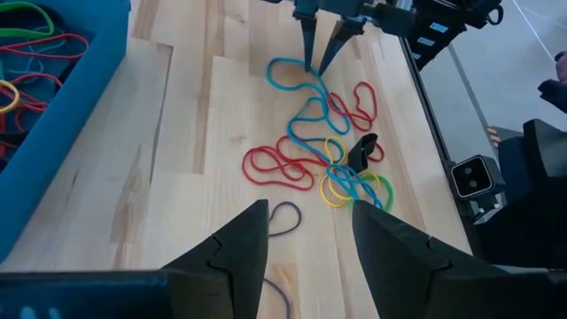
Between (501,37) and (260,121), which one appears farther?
(501,37)

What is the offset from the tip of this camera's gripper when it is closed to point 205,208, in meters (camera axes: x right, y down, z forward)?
(-0.082, 0.022, 0.144)

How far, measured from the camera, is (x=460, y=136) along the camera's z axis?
1899 millimetres

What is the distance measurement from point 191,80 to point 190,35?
6.9cm

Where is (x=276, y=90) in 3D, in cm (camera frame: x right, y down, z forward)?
(-1.1, -8.7, 34.8)

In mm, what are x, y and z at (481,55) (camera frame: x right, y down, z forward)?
(1776, -970, 2576)

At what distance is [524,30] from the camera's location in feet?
10.607

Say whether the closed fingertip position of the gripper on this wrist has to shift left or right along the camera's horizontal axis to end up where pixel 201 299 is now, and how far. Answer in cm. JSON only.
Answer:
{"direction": "left", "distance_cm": 2.3}

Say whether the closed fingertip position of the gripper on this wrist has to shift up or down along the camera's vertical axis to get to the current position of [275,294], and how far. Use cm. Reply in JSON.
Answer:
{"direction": "down", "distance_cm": 9.3}

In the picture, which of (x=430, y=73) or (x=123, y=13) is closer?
(x=123, y=13)

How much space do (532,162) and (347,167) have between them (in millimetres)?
1049

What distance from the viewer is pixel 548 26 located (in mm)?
3220

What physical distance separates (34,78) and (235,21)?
0.230 metres

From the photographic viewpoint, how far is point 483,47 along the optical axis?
2.659 meters

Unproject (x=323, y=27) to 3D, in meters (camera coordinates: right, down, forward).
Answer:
(0.059, -0.208, 0.442)

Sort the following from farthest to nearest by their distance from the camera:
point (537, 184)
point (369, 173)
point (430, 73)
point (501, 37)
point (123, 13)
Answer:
point (501, 37) > point (430, 73) > point (537, 184) > point (369, 173) > point (123, 13)

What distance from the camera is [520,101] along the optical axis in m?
2.445

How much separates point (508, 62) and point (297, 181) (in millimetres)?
3355

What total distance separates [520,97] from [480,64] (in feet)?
1.474

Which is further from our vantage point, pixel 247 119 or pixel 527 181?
pixel 527 181

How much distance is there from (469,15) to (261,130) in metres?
0.614

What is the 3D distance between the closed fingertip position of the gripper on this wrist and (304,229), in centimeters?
17.6

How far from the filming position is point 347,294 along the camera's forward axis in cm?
26.5

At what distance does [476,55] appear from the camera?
8.316 ft

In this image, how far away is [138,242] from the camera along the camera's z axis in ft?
0.734

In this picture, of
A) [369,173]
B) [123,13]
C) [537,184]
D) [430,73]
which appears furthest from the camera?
[430,73]

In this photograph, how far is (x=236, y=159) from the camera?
0.942ft
